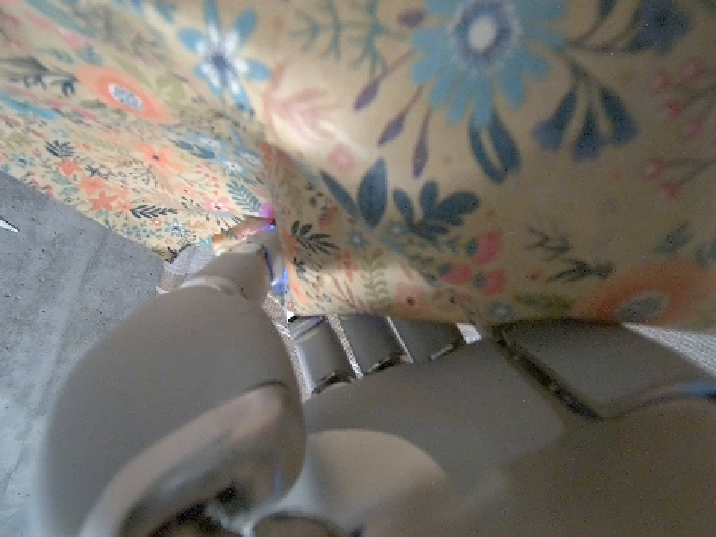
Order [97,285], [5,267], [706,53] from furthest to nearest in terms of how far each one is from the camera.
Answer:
[97,285] → [5,267] → [706,53]

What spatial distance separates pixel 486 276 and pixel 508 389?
21 mm

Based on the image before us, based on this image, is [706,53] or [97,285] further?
[97,285]

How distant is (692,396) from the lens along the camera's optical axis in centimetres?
5.6

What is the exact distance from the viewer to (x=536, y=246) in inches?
2.62

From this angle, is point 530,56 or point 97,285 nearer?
point 530,56

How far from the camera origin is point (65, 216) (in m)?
0.736

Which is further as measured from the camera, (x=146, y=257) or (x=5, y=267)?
(x=146, y=257)

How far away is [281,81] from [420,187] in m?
0.031

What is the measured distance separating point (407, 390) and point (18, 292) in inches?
38.64

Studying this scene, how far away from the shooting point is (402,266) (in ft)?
0.253

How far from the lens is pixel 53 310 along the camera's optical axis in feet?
2.489

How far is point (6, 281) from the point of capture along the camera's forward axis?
2.249ft

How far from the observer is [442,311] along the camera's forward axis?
0.083 m

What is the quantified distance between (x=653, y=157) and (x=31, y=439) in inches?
46.45

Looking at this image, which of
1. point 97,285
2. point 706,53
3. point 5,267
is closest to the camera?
point 706,53

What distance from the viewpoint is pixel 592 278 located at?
0.069 m

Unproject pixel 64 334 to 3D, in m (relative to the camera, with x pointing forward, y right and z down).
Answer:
(0.784, -0.709, 0.147)

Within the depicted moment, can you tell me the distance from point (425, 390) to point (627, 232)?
0.046m

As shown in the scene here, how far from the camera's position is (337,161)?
0.065m

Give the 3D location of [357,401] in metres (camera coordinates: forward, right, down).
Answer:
(0.072, 0.000, 0.026)

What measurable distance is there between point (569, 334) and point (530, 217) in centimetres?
2.6

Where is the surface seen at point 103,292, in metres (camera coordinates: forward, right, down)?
(0.827, -0.643, 0.055)
